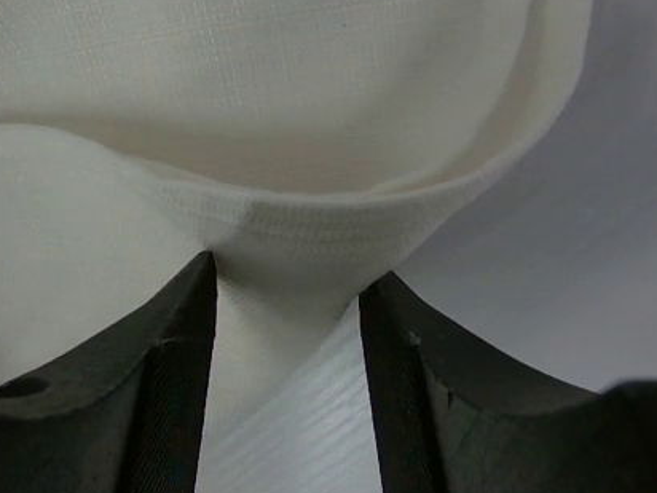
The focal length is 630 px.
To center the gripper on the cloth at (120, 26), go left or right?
Left, as far as I can tell.
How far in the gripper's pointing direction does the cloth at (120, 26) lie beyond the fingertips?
2.4cm or so.
